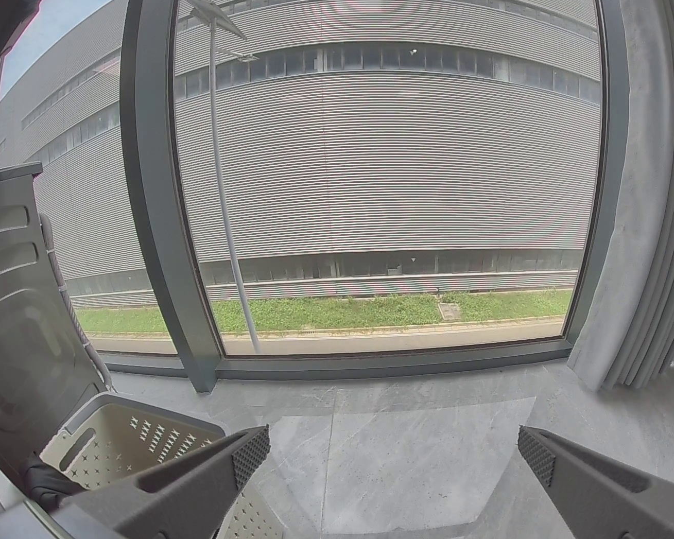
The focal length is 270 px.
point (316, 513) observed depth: 0.476 metres
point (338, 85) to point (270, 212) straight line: 0.420 metres
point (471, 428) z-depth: 0.624 metres
